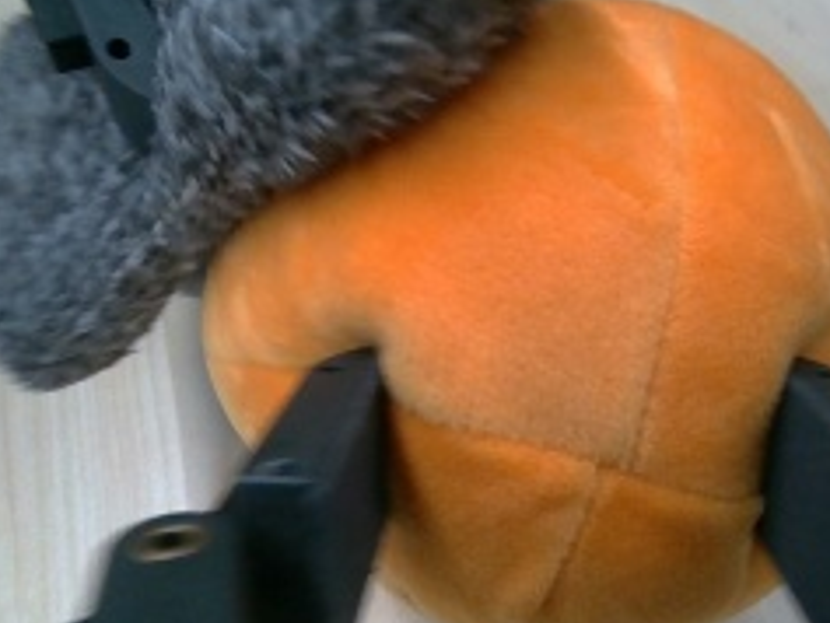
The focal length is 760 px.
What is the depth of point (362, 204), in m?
0.090
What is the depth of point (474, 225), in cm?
9.8
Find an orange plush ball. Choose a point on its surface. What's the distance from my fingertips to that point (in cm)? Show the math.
Where the fingertips would meet: at (553, 391), depth ≈ 11.2 cm
Orange plush ball: at (590, 253), depth ≈ 8.2 cm
Forward = object depth − fingertip depth = 8.2 − 11.2 = -3.0 cm
Right of the fingertips ≈ 0.2 cm
Down from the fingertips ≈ -1.7 cm
Straight-line distance = √(forward² + right² + down²) = √((-3.0)² + 0.2² + (-1.7)²) = 3.5 cm
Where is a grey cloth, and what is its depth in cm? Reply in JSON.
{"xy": [330, 22], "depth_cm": 9.4}
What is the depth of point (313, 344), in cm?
9.7
